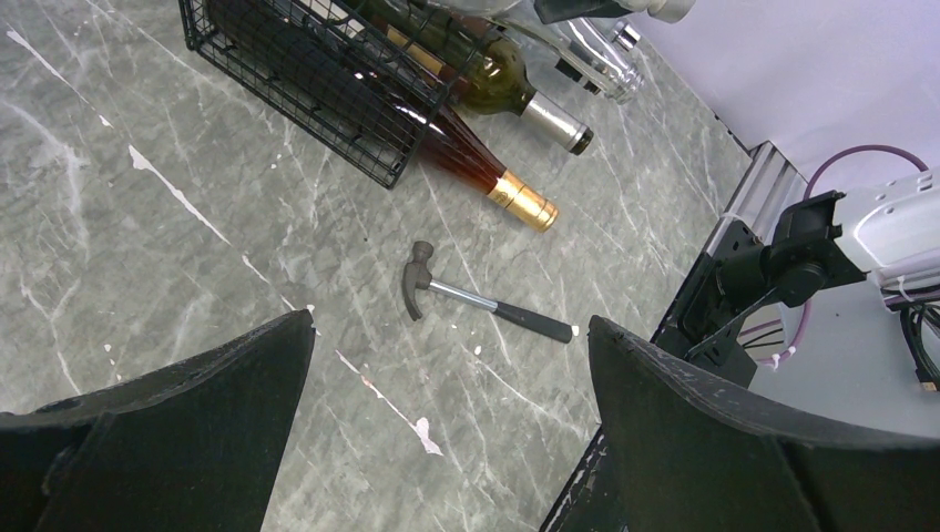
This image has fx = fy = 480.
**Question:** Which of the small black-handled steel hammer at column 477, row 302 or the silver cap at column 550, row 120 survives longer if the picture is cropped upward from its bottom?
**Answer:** the silver cap

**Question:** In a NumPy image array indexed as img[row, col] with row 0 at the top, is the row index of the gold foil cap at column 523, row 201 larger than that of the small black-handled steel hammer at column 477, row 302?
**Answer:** no

